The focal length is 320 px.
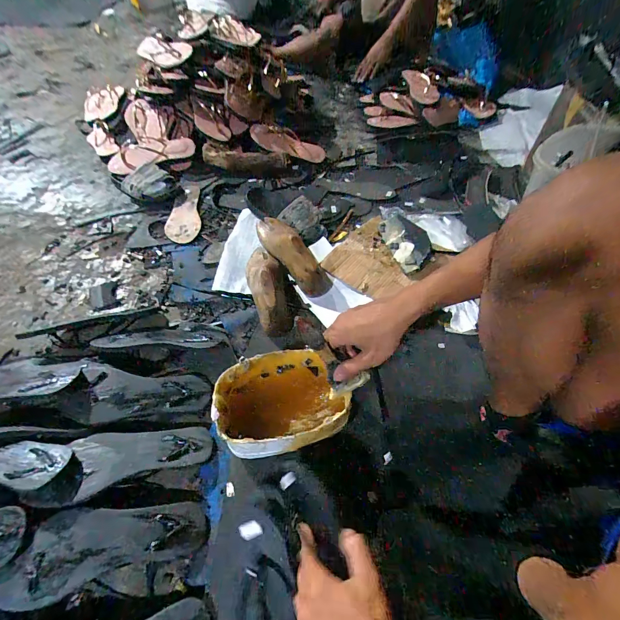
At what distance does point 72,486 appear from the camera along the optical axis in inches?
17.35

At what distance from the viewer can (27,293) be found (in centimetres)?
73.3

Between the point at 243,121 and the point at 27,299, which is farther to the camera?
the point at 243,121

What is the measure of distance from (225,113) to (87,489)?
97.6 centimetres

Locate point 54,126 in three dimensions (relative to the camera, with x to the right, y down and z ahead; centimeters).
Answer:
(-86.3, -61.9, 109.1)

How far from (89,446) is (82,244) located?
1.788ft

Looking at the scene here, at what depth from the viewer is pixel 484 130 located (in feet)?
3.668

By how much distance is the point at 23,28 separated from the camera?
142.8cm

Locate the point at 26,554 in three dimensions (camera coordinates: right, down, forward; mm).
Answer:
(-348, 300, 395)

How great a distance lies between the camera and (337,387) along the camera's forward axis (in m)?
0.441

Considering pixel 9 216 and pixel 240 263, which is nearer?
pixel 240 263

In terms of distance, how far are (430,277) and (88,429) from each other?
542 mm

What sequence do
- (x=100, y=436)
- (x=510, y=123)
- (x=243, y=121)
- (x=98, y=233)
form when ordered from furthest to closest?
1. (x=510, y=123)
2. (x=243, y=121)
3. (x=98, y=233)
4. (x=100, y=436)

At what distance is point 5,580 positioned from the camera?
381 millimetres

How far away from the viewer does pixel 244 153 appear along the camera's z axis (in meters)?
0.924

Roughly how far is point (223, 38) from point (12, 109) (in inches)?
33.84

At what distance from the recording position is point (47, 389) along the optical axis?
0.491 meters

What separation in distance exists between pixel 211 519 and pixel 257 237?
54.3 centimetres

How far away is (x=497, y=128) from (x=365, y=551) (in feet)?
4.368

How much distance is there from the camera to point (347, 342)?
399mm

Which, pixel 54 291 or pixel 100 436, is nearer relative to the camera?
pixel 100 436

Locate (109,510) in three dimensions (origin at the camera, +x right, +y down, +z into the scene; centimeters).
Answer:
(-27.1, 27.1, 43.6)

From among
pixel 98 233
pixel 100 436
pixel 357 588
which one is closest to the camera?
pixel 357 588
